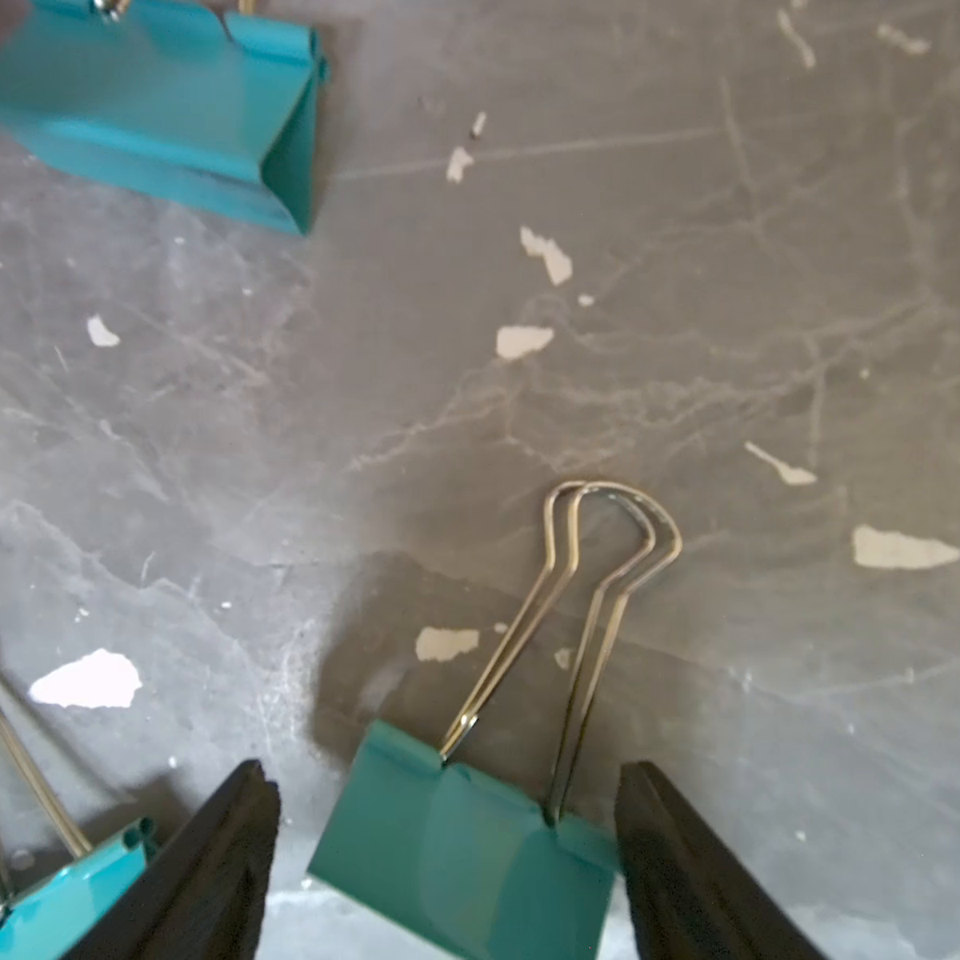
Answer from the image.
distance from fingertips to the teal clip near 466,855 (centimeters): 1
